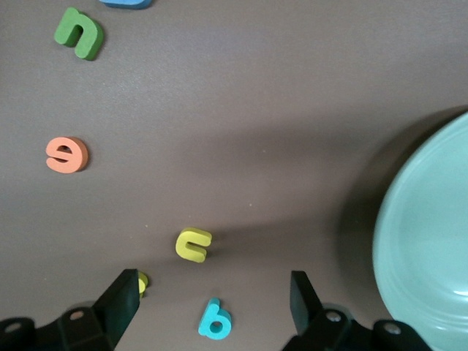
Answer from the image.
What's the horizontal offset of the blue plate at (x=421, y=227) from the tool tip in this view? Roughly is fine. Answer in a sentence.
I need to move sideways to line up with the blue plate at (x=421, y=227), and the move is 149 mm right.
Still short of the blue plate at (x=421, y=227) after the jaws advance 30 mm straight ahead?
yep
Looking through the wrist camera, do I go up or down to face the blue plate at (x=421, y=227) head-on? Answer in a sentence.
Pointing the TCP at the blue plate at (x=421, y=227) means moving it in the image up.
